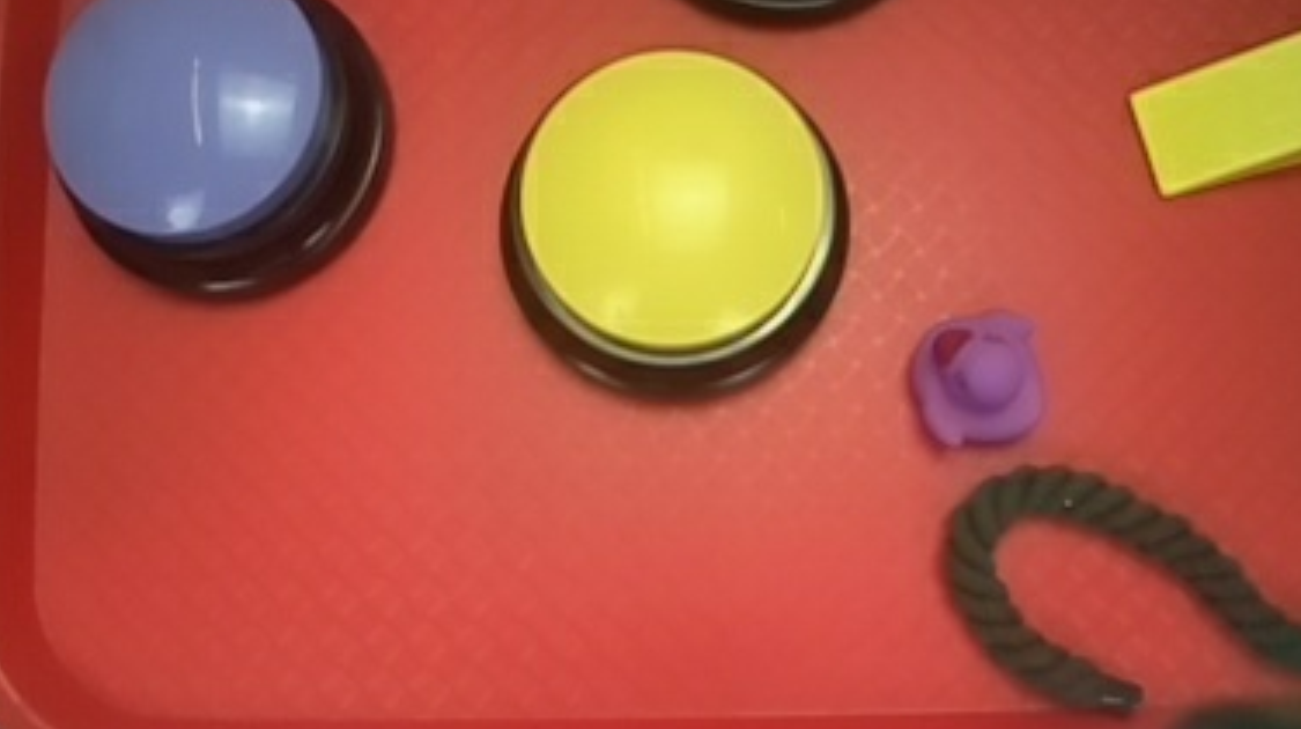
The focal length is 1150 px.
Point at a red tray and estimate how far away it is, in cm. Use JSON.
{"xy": [372, 633], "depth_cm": 29.1}
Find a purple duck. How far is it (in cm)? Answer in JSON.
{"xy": [976, 376], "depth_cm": 27.6}
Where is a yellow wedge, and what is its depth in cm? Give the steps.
Location: (1268, 102)
Edges: (1244, 54), (1285, 168)
Size in pixels = √((1285 − 1244)² + (168 − 54)²) = 121 px
True size ≈ 3.2 cm
Depth = focal length × true size ÷ size in pixels = 1150 × 3.2 ÷ 121 = 30.4 cm
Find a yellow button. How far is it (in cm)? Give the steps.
Location: (678, 203)
Edges: (557, 101), (793, 337)
Size in pixels = √((793 − 557)² + (337 − 101)²) = 334 px
True size ≈ 7.9 cm
Depth = focal length × true size ÷ size in pixels = 1150 × 7.9 ÷ 334 = 27.2 cm
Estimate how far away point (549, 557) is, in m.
0.29
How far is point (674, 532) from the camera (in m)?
0.29
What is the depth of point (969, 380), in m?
0.28
